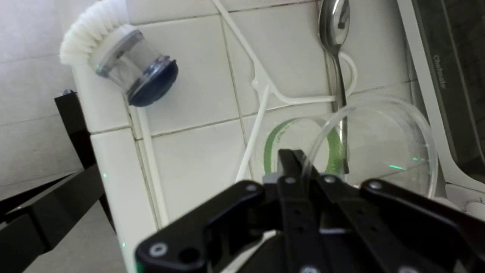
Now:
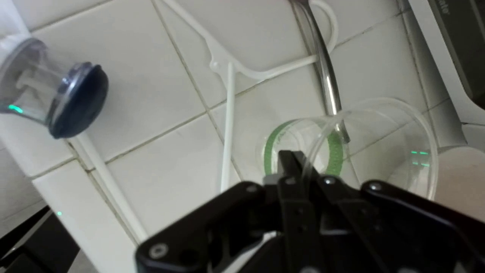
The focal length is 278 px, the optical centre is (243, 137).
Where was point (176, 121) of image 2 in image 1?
[214, 119]
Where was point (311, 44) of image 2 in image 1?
[333, 86]
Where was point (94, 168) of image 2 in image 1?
[142, 138]
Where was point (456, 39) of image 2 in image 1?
[449, 110]
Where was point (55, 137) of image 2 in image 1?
[129, 103]
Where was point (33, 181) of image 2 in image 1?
[91, 136]
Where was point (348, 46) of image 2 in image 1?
[362, 96]
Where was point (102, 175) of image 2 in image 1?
[146, 146]
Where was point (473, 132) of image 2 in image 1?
[453, 192]
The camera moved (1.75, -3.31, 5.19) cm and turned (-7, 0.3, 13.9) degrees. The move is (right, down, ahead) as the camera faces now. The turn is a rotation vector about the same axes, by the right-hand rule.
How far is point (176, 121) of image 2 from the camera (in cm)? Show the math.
Match in image 1: (214, 119)
Lens distortion: small
With the camera's turn undone = (214, 119) rotated by (7, -0.3, -13.9) degrees = (204, 93)
Disparity in x = 204 − 176 = 28 px
Pixels from centre = 204 − 243 = -39 px
Depth = (focal length × move right − pixels from centre × move ahead) / disparity = (278 × 1.75 − (-39) × 5.19) / 28 = (486.5 − (-202.41)) / 28 = 688.91 / 28 = 24.6 cm
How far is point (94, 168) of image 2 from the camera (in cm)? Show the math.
Match in image 1: (142, 138)
Lens distortion: small
With the camera's turn undone = (142, 138) rotated by (7, -0.3, -13.9) degrees = (139, 129)
Disparity in x = 139 − 94 = 45 px
Pixels from centre = 139 − 243 = -104 px
Depth = (focal length × move right − pixels from centre × move ahead) / disparity = (278 × 1.75 − (-104) × 5.19) / 45 = (486.5 − (-539.76)) / 45 = 1026.26 / 45 = 22.8 cm
